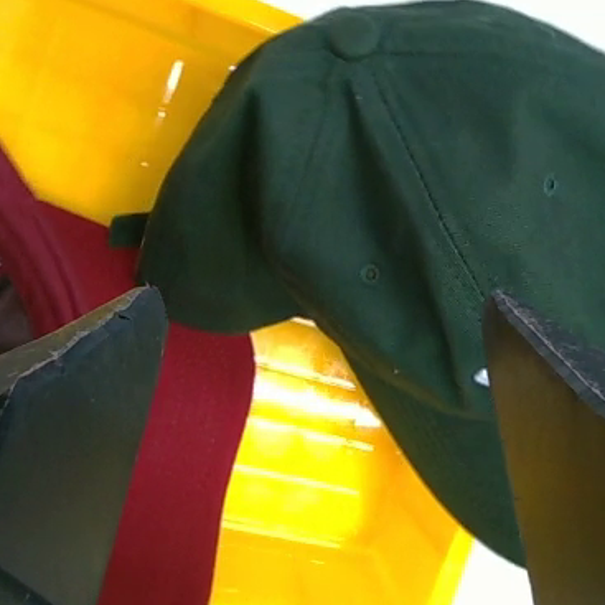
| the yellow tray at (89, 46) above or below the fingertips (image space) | above |
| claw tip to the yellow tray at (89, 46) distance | 0.202m |
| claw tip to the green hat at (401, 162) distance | 0.064m |
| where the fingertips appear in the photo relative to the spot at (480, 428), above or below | above |
